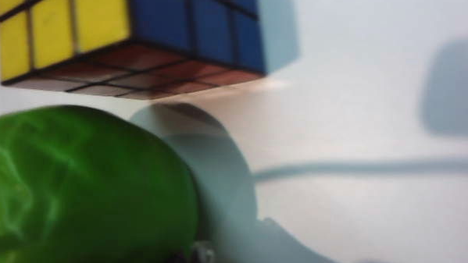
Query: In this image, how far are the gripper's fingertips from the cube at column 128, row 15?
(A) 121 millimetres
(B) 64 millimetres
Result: B
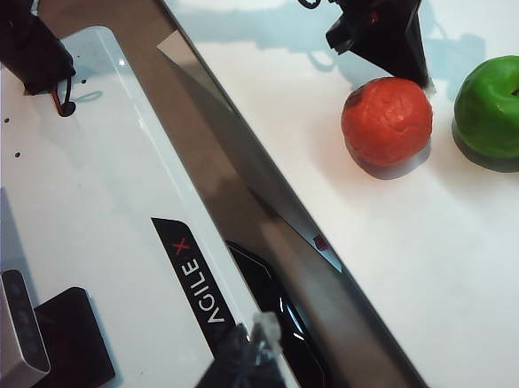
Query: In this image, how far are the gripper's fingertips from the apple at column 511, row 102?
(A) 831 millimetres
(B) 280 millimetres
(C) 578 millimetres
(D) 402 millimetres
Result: B
